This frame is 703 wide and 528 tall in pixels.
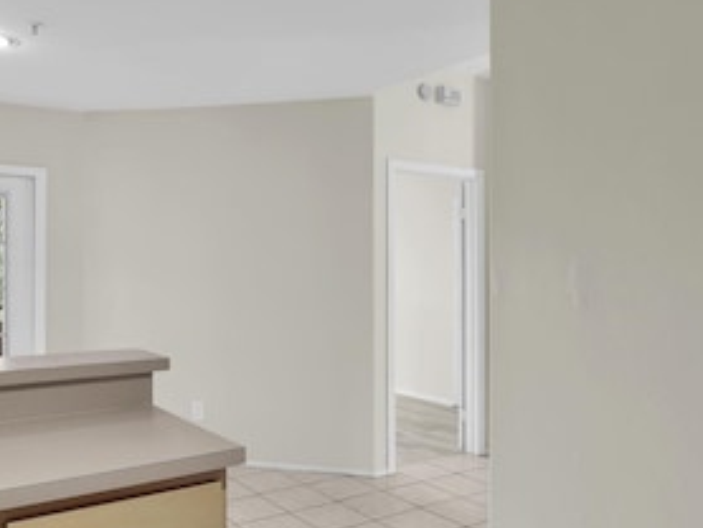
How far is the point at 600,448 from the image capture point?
7.41 feet

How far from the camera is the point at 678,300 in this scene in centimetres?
206

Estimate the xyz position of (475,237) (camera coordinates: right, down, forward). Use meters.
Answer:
(0.79, -0.18, 4.77)

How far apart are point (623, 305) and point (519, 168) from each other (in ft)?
2.00

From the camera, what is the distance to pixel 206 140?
14.9 feet

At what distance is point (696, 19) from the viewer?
2018 mm

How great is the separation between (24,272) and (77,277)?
345 mm

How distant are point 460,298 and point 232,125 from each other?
197 centimetres

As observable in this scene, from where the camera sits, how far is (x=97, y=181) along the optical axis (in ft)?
15.2

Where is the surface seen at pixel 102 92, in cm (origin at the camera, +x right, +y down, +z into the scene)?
(-151, -103, 413)

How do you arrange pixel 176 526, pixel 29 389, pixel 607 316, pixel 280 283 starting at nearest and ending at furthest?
pixel 176 526, pixel 29 389, pixel 607 316, pixel 280 283

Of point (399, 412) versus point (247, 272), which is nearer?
point (247, 272)

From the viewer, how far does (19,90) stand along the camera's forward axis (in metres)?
4.00

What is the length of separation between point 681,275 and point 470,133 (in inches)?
117

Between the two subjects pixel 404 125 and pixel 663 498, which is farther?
pixel 404 125

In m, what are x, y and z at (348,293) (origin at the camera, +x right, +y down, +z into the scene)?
(-0.03, 0.18, 4.36)

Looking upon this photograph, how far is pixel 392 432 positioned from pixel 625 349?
244cm

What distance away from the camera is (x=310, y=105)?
442 centimetres

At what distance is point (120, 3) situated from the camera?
2724 millimetres

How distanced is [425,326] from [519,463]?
4168mm

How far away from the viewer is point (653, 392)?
6.95 feet

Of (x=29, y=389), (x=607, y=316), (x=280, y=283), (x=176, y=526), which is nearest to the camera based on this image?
(x=176, y=526)

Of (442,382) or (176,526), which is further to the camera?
(442,382)
